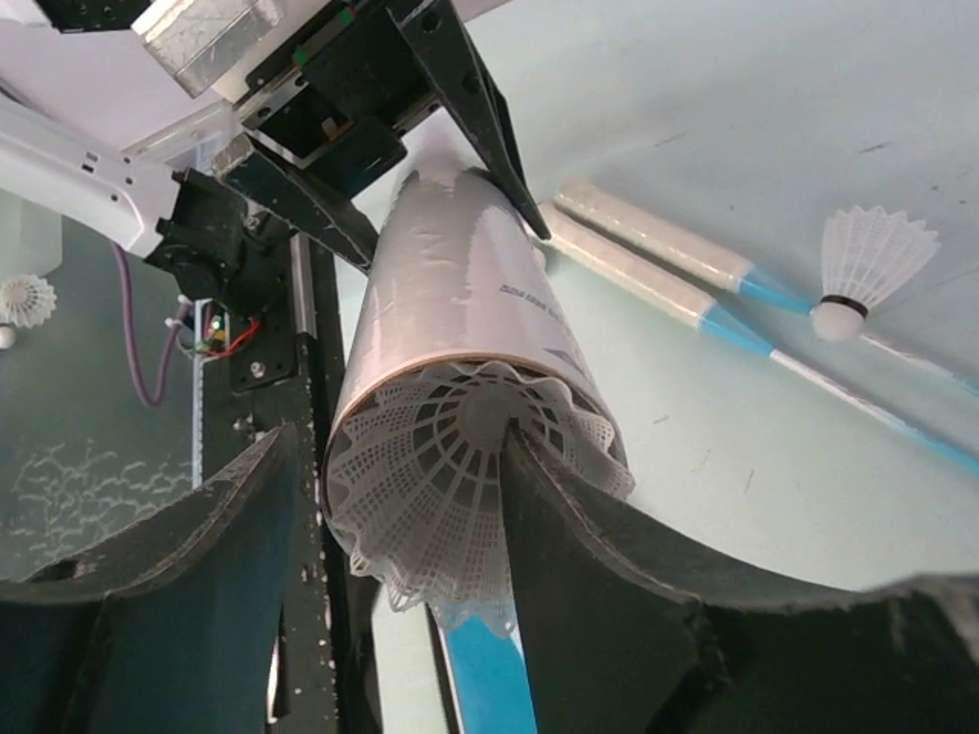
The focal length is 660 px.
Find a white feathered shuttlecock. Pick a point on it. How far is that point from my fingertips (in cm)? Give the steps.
Where the fingertips would meet: pixel (397, 442), depth: about 14.9 cm
White feathered shuttlecock: pixel (878, 245), depth: about 38.9 cm
Ahead = object depth - fingertip depth = 38.9 - 14.9 = 24.0 cm
Right of the fingertips: about 28.4 cm
Down from the fingertips: about -9.0 cm
Distance = sqrt(ahead^2 + right^2 + down^2) = sqrt(24.0^2 + 28.4^2 + (-9.0)^2) = 38.3 cm
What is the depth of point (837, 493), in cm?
39.8
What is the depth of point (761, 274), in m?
0.446
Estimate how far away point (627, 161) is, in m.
0.546
